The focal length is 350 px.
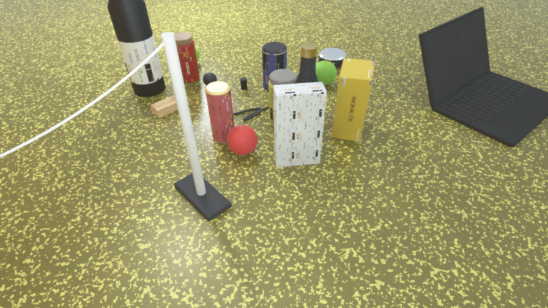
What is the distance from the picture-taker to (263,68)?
0.935 m

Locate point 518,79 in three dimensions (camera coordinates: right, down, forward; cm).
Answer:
(71.0, -21.8, 101.0)

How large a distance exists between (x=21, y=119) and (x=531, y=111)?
1.280 m

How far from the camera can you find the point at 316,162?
74.1 centimetres

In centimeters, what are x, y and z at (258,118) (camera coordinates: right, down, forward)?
(-3.9, -9.0, 87.5)

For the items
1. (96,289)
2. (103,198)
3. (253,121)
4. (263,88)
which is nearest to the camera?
(96,289)

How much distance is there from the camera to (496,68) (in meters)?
1.060

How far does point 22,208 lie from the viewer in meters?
0.658

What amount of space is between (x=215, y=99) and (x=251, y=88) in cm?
28.0

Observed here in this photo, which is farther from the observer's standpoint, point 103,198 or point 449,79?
point 449,79

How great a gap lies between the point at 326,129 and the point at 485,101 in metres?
0.434

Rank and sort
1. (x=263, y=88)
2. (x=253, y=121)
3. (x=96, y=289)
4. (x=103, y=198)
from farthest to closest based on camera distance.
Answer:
(x=263, y=88) > (x=253, y=121) > (x=103, y=198) > (x=96, y=289)

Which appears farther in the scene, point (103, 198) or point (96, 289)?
point (103, 198)

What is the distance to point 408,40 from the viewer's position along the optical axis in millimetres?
1225

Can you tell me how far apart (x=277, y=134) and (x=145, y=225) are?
0.295m

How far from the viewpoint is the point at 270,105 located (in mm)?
806

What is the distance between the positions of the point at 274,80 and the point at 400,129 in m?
0.328

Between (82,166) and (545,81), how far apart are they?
124.0cm

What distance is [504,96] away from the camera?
91.6 cm

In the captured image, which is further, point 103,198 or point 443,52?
point 443,52

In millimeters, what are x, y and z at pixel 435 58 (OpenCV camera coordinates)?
(403, -239, 868)

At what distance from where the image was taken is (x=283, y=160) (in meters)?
0.725

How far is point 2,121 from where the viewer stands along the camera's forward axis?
876 millimetres
